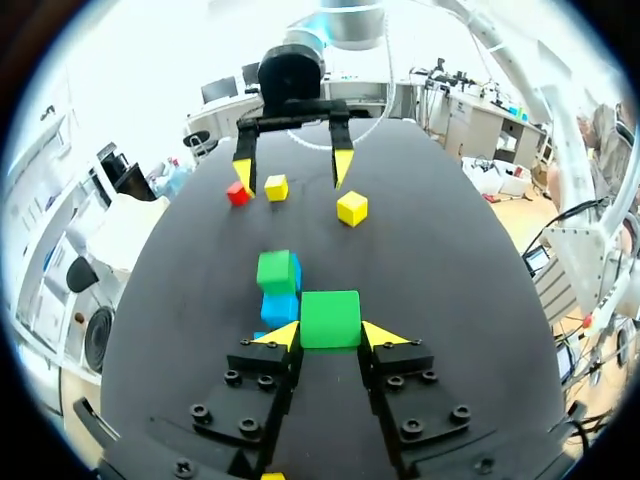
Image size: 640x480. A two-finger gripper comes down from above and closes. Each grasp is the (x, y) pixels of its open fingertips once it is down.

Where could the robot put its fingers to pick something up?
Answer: [[338, 228], [372, 205]]

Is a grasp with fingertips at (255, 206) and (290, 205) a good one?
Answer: No

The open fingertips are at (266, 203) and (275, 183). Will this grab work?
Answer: Yes

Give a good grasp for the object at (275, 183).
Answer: [[264, 193], [293, 190]]

